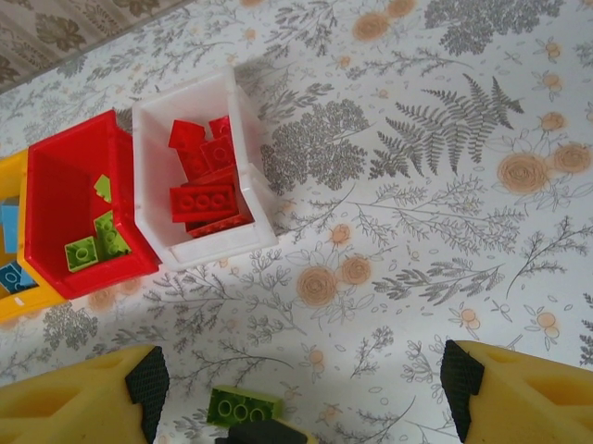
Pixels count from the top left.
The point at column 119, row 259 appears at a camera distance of 0.376m.
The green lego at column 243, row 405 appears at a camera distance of 0.320m.
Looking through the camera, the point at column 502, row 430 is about 0.068m away.
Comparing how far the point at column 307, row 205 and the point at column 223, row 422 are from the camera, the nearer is the point at column 223, row 422.
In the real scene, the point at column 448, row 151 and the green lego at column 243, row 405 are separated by 0.306m, point to point.
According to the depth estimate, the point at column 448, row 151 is 0.352m from the camera.
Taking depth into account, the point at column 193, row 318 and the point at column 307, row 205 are 0.170m apart.
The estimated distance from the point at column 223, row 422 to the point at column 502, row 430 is 0.311m.
